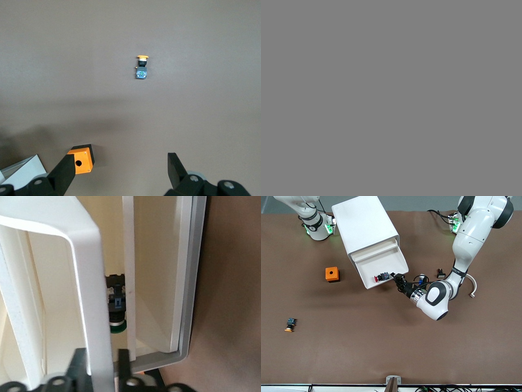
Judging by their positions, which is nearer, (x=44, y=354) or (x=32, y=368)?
(x=32, y=368)

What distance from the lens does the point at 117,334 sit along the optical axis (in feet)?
1.204

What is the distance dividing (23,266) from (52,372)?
0.156m

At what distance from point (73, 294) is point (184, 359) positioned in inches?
9.79

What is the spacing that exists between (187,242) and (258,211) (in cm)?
9.4

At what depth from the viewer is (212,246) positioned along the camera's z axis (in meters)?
0.288

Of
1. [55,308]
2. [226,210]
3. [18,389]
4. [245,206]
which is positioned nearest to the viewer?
[18,389]

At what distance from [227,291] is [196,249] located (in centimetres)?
6.2

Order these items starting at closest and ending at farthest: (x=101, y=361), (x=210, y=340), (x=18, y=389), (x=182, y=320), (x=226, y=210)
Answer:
(x=18, y=389) → (x=101, y=361) → (x=226, y=210) → (x=210, y=340) → (x=182, y=320)

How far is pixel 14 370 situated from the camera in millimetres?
369

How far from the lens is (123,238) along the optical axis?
0.915ft

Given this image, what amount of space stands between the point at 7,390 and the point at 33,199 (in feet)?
0.410

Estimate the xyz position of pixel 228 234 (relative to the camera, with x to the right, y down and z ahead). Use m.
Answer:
(0.100, -0.061, 0.257)

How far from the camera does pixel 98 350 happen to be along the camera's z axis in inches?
5.34

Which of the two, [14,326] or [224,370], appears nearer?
[14,326]

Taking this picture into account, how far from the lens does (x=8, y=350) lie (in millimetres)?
396

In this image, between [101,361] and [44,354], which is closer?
[101,361]

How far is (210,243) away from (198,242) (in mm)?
14

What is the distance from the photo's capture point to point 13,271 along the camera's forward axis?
0.792 ft

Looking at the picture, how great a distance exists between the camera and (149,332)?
0.423 m

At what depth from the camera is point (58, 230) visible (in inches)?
4.33

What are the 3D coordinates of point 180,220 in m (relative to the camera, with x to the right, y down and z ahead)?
(0.057, -0.084, 0.287)

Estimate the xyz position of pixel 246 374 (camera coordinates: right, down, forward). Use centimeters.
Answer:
(11.9, 8.3, 26.9)
